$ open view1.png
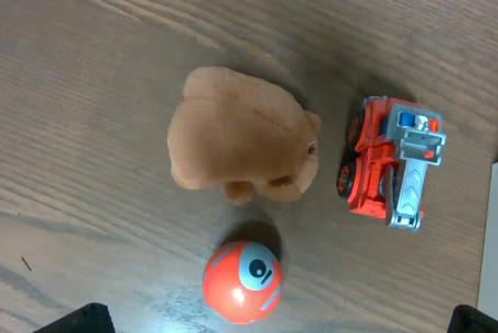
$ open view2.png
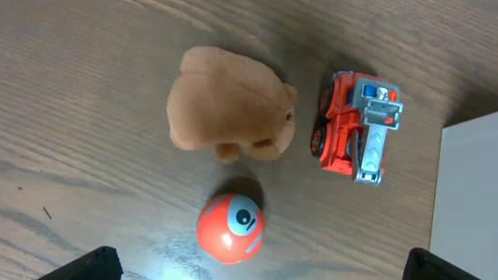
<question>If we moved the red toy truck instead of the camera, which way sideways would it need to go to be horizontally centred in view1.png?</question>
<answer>left</answer>
